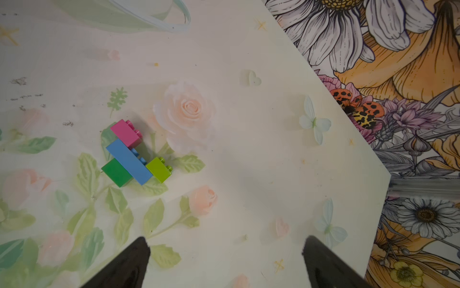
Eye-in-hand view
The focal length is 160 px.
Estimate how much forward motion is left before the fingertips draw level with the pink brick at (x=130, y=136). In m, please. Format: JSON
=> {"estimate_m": 0.144}
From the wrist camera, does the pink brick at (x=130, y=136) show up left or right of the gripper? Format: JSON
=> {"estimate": "left"}
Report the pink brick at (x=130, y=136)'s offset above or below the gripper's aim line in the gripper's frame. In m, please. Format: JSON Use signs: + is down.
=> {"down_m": -0.004}
